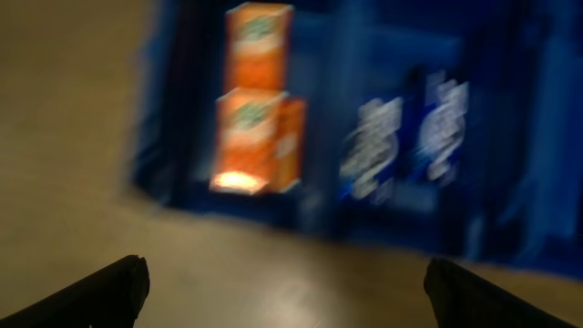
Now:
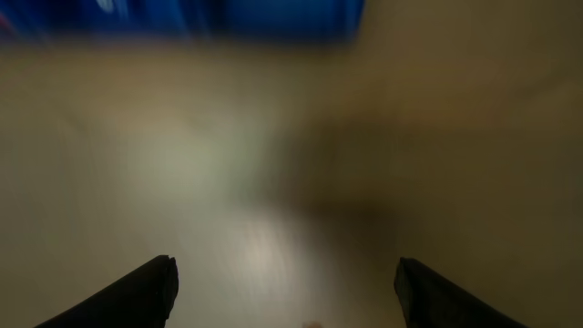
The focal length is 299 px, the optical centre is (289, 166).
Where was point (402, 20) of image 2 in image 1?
out of view
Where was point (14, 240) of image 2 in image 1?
out of view
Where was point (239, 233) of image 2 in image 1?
out of view
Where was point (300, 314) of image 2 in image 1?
out of view
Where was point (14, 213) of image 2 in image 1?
out of view
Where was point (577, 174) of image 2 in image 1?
out of view
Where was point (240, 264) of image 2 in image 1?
out of view
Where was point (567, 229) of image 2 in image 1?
out of view
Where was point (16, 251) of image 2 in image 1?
out of view
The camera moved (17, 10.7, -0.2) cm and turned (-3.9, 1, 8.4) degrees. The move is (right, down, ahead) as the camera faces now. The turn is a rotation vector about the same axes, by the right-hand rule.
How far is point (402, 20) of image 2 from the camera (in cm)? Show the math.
Same point in image 1: out of view, so can't triangulate
Depth ≈ 22.1 cm
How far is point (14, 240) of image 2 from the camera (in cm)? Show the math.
Same point in image 1: out of view, so can't triangulate
Depth ≈ 22.8 cm
